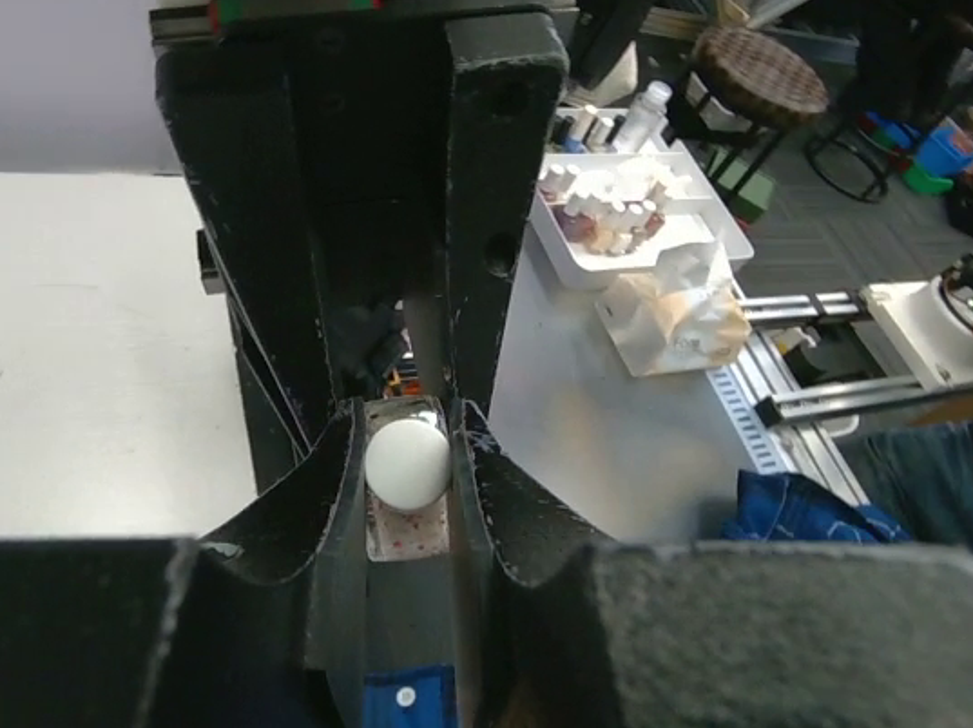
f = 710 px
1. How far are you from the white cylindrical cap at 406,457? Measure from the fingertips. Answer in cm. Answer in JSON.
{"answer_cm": 2.4}
